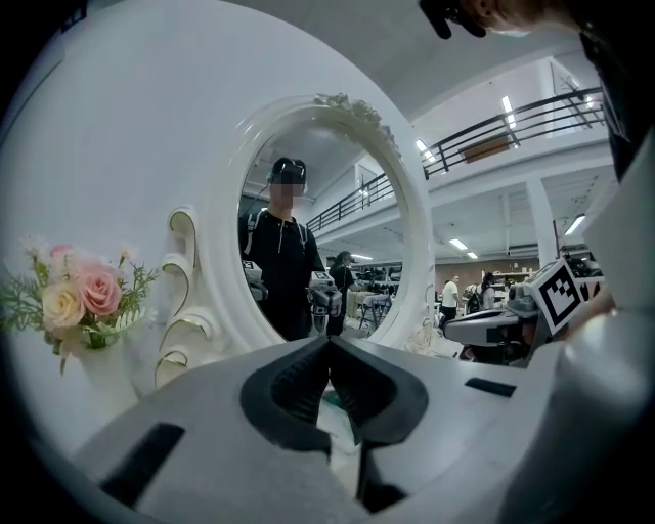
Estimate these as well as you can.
Let me know whether pixel (262, 137) is farther from the camera than 8.6 cm.
A. No B. Yes
B
For this photo, is pixel (430, 330) or pixel (224, 179) closer to the camera?
A. pixel (430, 330) B. pixel (224, 179)
B
Which would the camera see as farther away: pixel (365, 140) or pixel (420, 229)?
A. pixel (365, 140) B. pixel (420, 229)
B
Find the depth of pixel (203, 186).
A. 8.3 cm B. 29.8 cm C. 15.7 cm
C
So how far away from us is pixel (235, 379) in this picture?
A. 11.7 cm B. 17.9 cm C. 5.0 cm D. 7.6 cm
C
What's the spatial distance between pixel (430, 330) and pixel (262, 137)?
A. 139.4 cm B. 31.9 cm C. 66.6 cm D. 15.2 cm
C
Checking: how far is pixel (235, 379) from pixel (420, 229)?
A. 92.6 cm B. 53.6 cm
B
